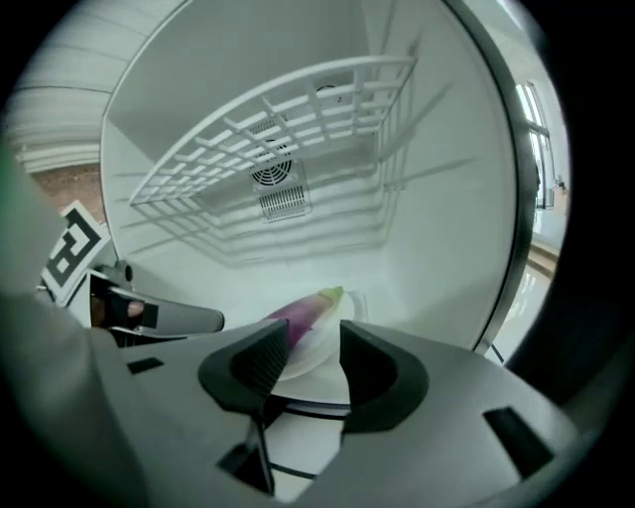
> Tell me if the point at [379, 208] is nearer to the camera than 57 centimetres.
Yes
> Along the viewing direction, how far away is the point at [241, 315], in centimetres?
The point at [241, 315] appears at a camera distance of 26.4 centimetres.
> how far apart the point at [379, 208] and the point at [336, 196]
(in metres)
The point at [336, 196] lies at a distance from the point at [379, 208] of about 0.075 metres.
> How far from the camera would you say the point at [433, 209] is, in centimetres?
The camera sees the point at [433, 209] at a depth of 9.8 centimetres.
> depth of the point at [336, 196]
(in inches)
The depth of the point at [336, 196] is 9.7 inches.
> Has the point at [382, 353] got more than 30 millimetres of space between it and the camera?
Yes
